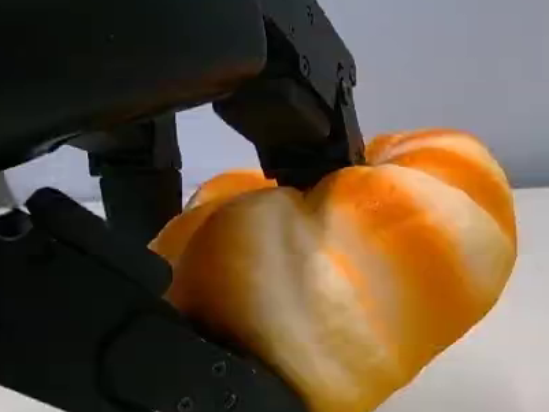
What's the distance from my viewpoint to the spot at (197, 166)? -> 19.6 inches
the depth at the spot at (408, 88)? -> 16.5 inches
depth from camera for the spot at (519, 304) -> 11.3 inches
How far into the scene is the spot at (408, 119), counting from the camera? -> 16.9 inches
What's the distance to the spot at (505, 323) from the camera position? -> 10.9 inches
Give me the range from the camera to the spot at (468, 341). -> 10.6 inches
What distance separates the spot at (445, 62) from the camera? -> 15.7 inches
